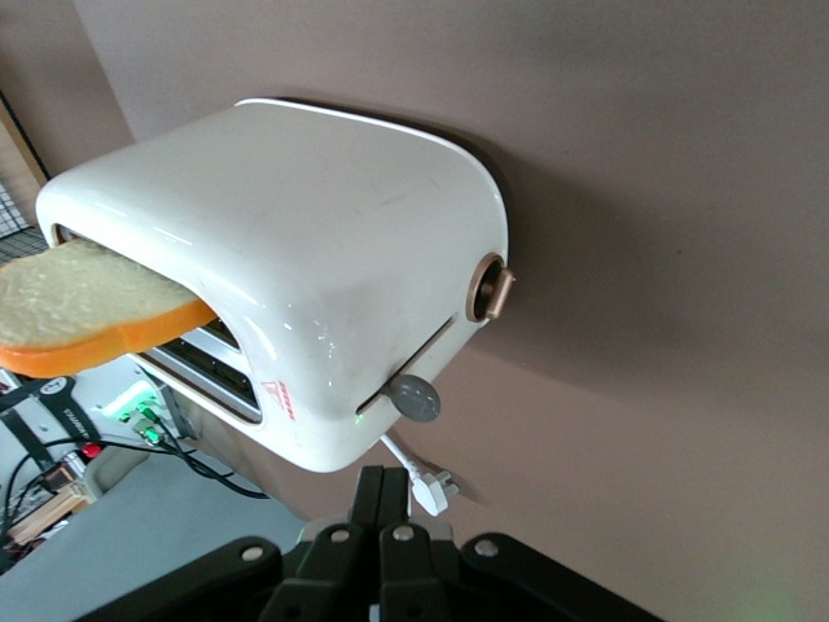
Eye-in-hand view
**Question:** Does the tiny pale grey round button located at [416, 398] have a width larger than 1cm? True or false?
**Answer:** true

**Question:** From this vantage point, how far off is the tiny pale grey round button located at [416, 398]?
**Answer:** Around 20.8cm.

